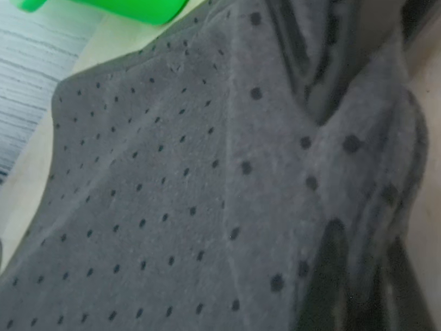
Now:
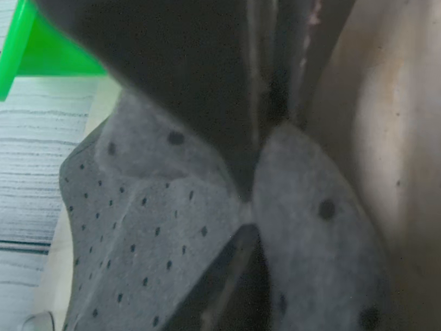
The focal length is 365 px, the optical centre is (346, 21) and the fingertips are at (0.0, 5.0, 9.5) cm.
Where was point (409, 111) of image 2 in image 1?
[438, 90]
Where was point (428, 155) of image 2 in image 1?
out of view
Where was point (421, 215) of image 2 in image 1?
[436, 171]
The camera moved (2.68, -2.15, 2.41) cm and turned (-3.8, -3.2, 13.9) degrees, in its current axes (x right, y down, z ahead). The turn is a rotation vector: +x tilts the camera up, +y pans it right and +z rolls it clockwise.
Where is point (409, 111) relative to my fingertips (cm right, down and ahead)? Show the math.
Same point in image 1: (438, 90)
Lens distortion: small
Corrected for the turn = (438, 90) rotated by (3.8, 3.2, -13.9) degrees = (470, 40)
Shift in y = 40 - 111 = -71 px
Pixels from centre = 40 - 21 = 19 px
Depth = (focal length * move down - pixels from centre * move ahead) / shift = (365 * (-2.15) - 19 * 2.41) / (-71) = (-784.75 - 45.79) / (-71) = -830.54 / (-71) = 11.7 cm
Right of the camera: about 2.0 cm
Down from the camera: about 2.7 cm
From the fingertips = (right, down, depth) - fingertips = (2.0, 2.7, 11.7) - (0.0, 5.0, 9.5) = (2.0, -2.3, 2.2) cm
Between the fingers? no
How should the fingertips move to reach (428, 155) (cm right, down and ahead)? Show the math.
Same point in image 1: out of view, so can't triangulate
Depth by eye: about 10.7 cm
Right of the camera: about 2.4 cm
Down from the camera: about 3.7 cm
From the fingertips = (right, down, depth) - fingertips = (2.4, 3.7, 10.7) - (0.0, 5.0, 9.5) = (2.4, -1.3, 1.2) cm
Between the fingers? no
